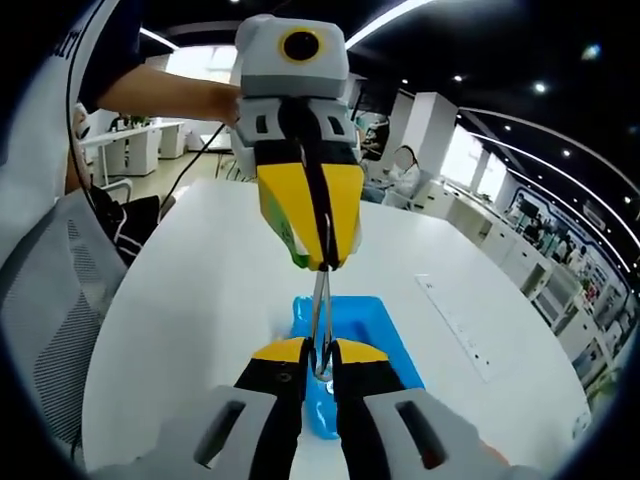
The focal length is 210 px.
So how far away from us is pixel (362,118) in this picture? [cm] 164cm.
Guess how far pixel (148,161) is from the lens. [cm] 214cm.
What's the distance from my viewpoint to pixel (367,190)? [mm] 2175mm.
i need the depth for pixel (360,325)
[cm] 29cm.
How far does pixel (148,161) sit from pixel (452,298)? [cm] 359cm.
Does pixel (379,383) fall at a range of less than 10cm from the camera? Yes.
